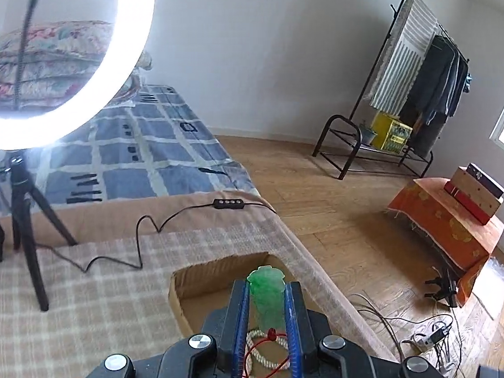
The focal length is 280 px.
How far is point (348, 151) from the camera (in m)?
2.397
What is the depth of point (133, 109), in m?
0.935
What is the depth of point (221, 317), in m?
0.095
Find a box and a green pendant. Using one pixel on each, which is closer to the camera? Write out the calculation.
Box: pixel (193, 295), depth ≈ 38.4 cm
Green pendant: pixel (266, 300), depth ≈ 11.4 cm
Compare the depths: 11.4 < 38.4
Answer: green pendant
